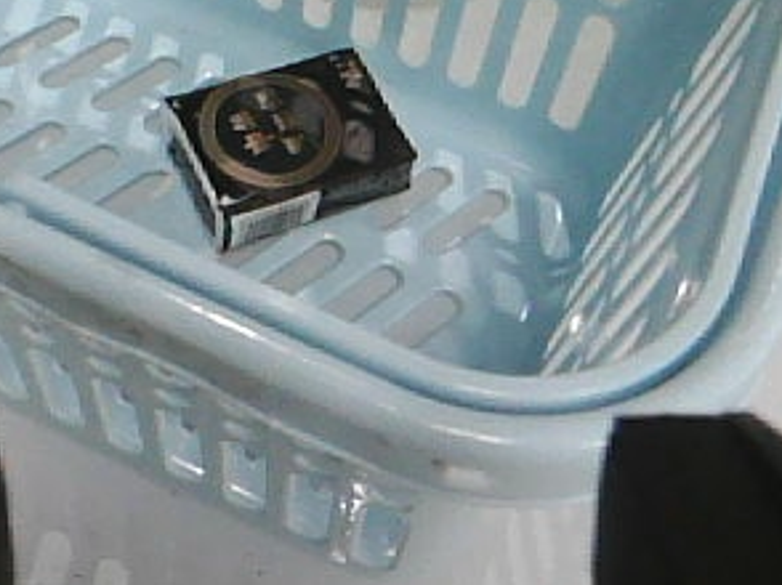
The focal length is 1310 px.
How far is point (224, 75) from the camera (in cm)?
48.7
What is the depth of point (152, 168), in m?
0.461
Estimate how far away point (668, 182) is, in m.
0.326
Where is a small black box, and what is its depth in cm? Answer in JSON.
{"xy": [288, 152], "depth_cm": 43.7}
